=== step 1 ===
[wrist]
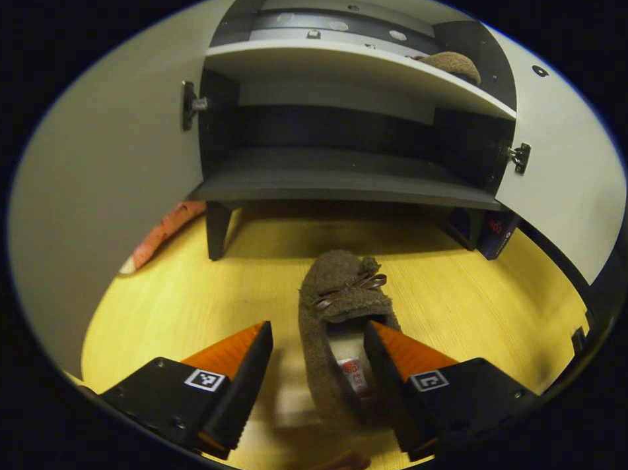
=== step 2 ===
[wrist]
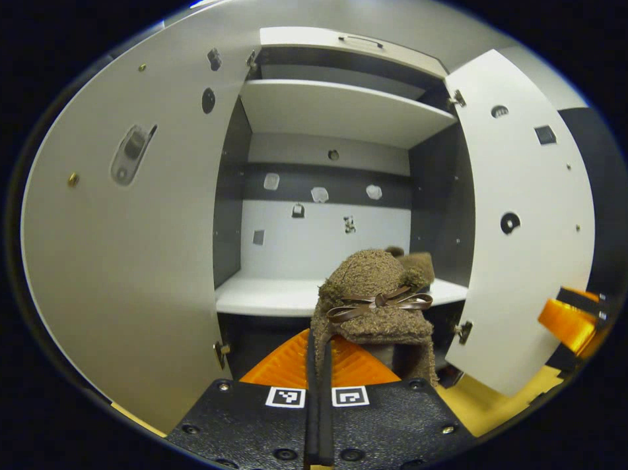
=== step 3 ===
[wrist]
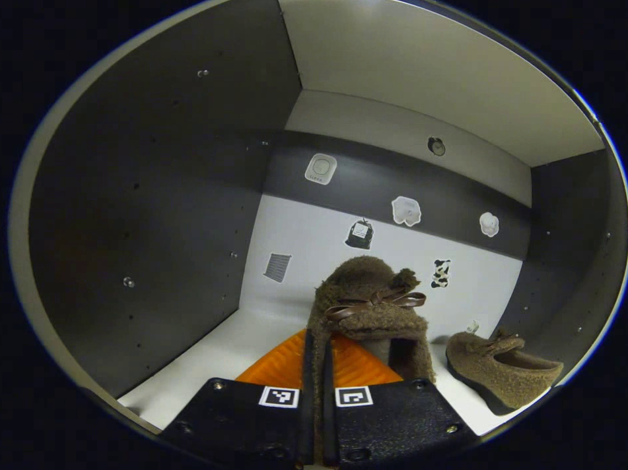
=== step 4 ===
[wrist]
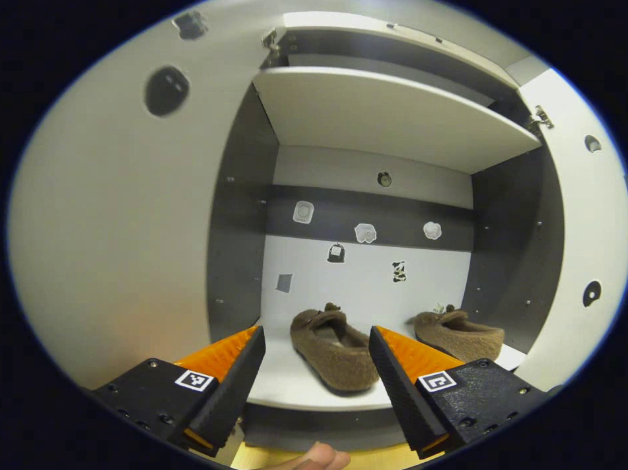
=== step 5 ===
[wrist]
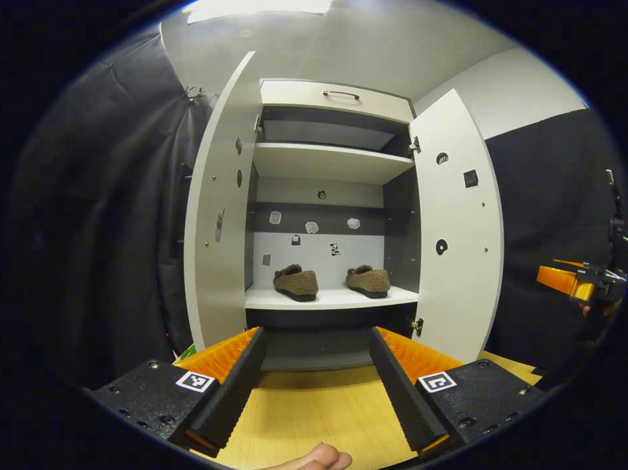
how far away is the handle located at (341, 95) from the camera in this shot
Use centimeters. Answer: roughly 52.5 centimetres
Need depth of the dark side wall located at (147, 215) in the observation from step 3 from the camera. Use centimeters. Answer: roughly 9.7 centimetres
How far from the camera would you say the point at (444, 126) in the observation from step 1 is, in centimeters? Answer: roughly 35.6 centimetres
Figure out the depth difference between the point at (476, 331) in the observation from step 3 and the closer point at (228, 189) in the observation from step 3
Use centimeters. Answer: roughly 7.2 centimetres
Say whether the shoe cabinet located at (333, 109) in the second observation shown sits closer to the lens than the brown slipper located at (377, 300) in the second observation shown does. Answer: no
